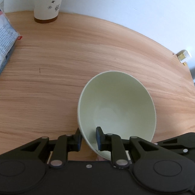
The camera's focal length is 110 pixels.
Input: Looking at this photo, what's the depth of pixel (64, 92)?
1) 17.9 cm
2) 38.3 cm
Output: 1) 17.9 cm
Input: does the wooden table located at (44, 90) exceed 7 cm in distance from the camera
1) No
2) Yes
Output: 2) Yes
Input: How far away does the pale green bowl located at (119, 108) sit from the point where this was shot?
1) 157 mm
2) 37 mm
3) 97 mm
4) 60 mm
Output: 1) 157 mm
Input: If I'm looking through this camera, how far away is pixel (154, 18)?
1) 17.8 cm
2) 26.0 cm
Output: 2) 26.0 cm
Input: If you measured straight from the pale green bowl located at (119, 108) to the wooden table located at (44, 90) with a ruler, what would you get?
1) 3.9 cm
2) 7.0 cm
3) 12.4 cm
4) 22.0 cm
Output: 3) 12.4 cm
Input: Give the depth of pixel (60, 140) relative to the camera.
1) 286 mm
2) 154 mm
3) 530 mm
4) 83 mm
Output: 4) 83 mm
